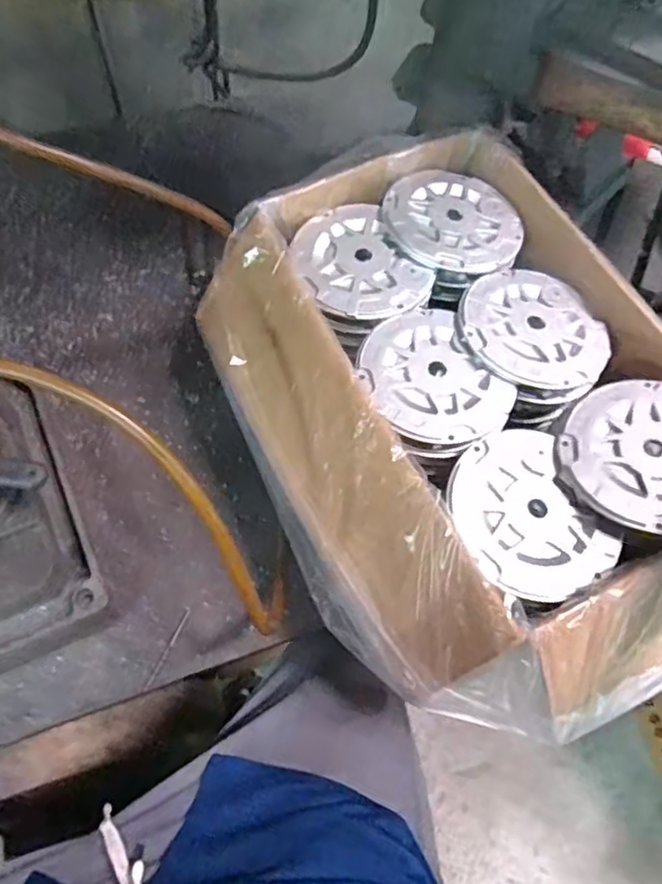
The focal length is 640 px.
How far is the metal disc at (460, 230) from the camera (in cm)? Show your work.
Endpoints: (381, 221), (522, 222)
Actual span ≈ 13.7 cm
Span in pixels = √((522 − 381)² + (222 − 221)²) = 141 px
Distance = focal length × actual span ÷ span in pixels = 640 × 13.7 ÷ 141 = 62.2 cm
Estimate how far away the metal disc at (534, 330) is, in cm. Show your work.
Endpoints: (460, 331), (607, 331)
Actual span ≈ 13.5 cm
Span in pixels = 607 − 460 = 147 px
Distance = focal length × actual span ÷ span in pixels = 640 × 13.5 ÷ 147 = 58.8 cm
